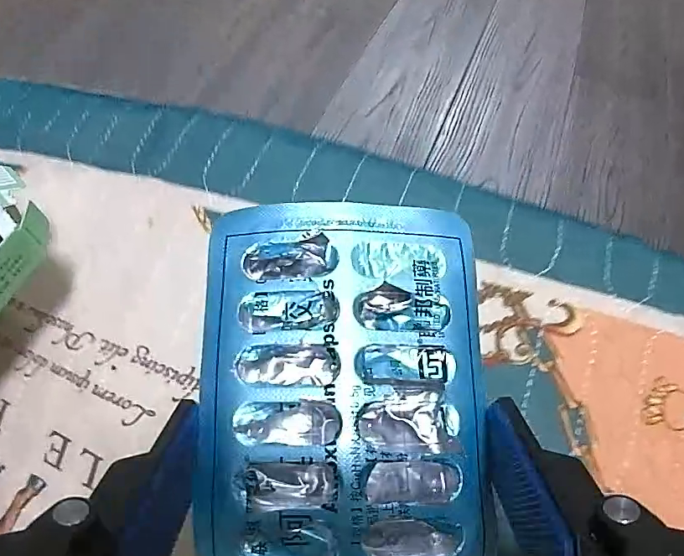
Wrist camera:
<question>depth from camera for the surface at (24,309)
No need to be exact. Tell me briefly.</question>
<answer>18cm, roughly.</answer>
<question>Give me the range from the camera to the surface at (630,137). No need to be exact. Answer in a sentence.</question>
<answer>It's 47cm away.</answer>
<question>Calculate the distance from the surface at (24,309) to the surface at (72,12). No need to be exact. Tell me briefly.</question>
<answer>approx 74cm</answer>
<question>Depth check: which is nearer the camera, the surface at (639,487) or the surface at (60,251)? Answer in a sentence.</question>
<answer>The surface at (639,487) is the nearer one.</answer>
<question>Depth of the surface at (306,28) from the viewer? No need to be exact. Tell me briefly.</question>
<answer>Roughly 58cm.</answer>
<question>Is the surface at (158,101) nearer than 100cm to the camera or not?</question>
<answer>yep</answer>
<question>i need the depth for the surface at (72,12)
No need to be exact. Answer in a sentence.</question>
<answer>The camera is 68cm from the surface at (72,12).</answer>
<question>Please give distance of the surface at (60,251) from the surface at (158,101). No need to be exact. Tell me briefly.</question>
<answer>Best guess: 42cm.</answer>
